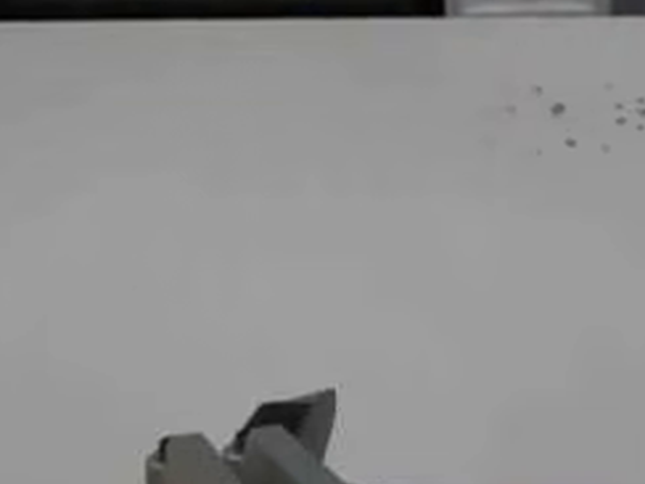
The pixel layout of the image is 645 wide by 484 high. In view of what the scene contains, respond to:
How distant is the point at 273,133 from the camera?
1.860 feet

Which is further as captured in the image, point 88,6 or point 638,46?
point 88,6

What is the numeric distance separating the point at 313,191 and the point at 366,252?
70 millimetres

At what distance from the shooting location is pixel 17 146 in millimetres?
597

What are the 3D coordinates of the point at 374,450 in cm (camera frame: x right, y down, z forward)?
(2.1, 8.1, 34.4)

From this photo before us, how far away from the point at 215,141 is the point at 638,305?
0.961 feet

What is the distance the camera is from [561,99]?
55.1cm

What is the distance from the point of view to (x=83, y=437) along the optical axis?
0.377m

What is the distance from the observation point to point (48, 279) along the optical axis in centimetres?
47.3

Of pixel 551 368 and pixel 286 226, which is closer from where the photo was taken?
pixel 551 368

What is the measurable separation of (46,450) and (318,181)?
0.210 meters

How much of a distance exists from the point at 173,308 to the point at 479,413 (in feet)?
0.539

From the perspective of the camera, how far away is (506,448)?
333mm

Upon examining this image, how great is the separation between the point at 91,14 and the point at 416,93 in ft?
4.632

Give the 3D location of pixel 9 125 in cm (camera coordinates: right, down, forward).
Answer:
(-20.7, -7.9, 62.5)

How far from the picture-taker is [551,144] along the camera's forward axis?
1.664ft

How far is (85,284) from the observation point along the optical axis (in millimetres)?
463

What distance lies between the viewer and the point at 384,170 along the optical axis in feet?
1.680

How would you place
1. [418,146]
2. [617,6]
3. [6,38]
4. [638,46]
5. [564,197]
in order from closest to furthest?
1. [564,197]
2. [418,146]
3. [638,46]
4. [6,38]
5. [617,6]

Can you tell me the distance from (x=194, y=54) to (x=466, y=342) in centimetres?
38.5

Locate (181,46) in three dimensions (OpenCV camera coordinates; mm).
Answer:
(-107, -152, 699)

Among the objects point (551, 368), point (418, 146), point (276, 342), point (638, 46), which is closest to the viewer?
point (551, 368)

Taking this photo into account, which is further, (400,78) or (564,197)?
(400,78)
